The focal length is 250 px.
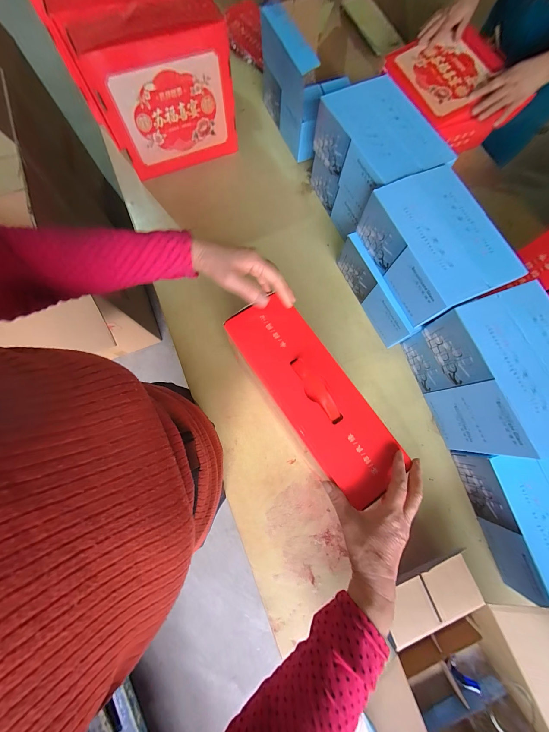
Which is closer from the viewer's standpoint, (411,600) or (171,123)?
(411,600)

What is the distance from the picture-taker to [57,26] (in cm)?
54.7

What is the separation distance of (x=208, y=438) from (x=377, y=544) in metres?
0.28

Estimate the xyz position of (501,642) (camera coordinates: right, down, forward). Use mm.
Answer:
(429, 523, 468)

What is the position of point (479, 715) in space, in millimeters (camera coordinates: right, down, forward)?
(381, 651, 460)

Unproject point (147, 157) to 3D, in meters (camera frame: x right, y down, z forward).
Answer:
(-0.360, -0.589, 0.699)

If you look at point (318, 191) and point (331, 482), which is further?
point (318, 191)

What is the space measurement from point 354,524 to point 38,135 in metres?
1.75

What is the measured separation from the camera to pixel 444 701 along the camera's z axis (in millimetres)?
498

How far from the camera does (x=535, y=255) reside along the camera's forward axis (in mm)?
554

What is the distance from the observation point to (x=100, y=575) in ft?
0.56

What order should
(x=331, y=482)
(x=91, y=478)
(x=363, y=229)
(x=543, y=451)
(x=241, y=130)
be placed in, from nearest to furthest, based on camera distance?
(x=91, y=478) → (x=331, y=482) → (x=543, y=451) → (x=363, y=229) → (x=241, y=130)

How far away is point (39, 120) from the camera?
1.06 meters

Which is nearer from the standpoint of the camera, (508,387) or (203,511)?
(203,511)

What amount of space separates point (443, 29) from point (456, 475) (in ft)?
4.14

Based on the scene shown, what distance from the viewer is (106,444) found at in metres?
0.20

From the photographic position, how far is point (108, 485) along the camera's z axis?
0.19 meters

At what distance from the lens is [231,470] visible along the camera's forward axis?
597mm

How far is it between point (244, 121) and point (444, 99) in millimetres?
603

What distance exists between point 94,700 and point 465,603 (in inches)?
23.33

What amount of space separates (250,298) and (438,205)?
47.5cm

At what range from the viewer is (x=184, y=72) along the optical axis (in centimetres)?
58.9

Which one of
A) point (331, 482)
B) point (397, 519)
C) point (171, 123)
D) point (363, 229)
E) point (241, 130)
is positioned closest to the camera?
point (397, 519)
